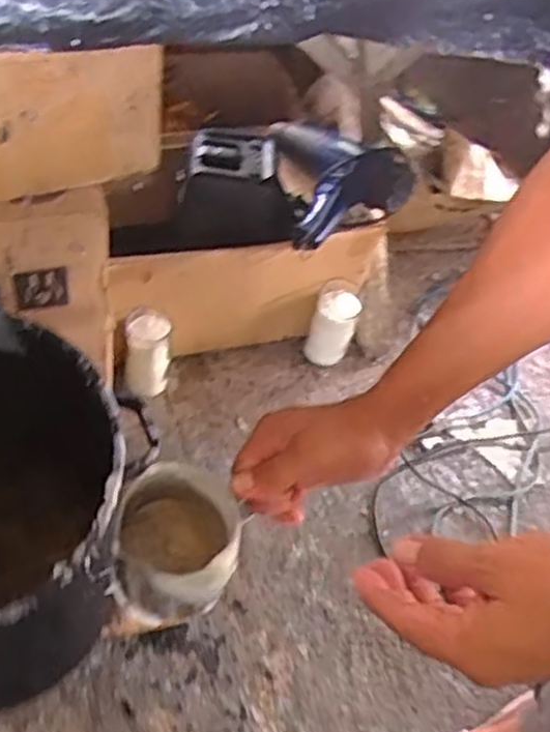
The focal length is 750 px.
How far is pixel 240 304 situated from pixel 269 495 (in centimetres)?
60.4

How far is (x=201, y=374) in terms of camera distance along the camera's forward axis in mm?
1147

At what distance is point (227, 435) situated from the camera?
1088mm

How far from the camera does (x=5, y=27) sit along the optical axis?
1.720 ft

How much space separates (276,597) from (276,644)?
58 mm

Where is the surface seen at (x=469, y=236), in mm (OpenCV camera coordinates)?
(340, -229, 1416)

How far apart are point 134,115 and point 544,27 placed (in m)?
0.382

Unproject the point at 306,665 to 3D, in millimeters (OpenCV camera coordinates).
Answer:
(33, 367, 910)

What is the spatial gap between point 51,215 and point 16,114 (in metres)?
0.115

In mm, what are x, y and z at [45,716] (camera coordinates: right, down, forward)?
(-264, 401, 809)

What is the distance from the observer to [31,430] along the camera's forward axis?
870mm

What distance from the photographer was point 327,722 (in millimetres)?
870

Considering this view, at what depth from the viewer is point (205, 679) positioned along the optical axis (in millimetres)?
871

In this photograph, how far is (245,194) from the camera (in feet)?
3.425

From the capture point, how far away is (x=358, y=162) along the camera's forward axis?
1064mm

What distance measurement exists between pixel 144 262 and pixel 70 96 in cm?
30.0

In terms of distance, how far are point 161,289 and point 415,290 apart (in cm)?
50.0

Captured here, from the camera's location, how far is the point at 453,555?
40.1cm
